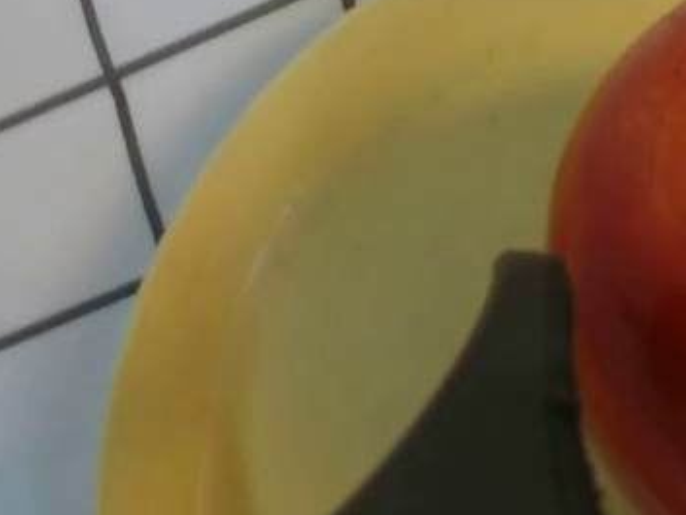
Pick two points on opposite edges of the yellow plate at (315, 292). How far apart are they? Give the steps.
Actual span: about 5.3 cm
Opposite edges: (331, 33), (527, 246)
Span in pixels = sqrt((527 - 331)^2 + (246 - 33)^2) = 289 px
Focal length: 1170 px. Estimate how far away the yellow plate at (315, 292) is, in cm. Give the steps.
Distance = focal length * actual span / span in pixels = 1170 * 5.3 / 289 = 21.5 cm
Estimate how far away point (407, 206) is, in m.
0.22
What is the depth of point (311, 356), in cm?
21.8
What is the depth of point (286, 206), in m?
0.22
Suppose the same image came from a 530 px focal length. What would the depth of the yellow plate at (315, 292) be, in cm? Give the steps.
Distance = focal length * actual span / span in pixels = 530 * 5.3 / 289 = 9.7 cm
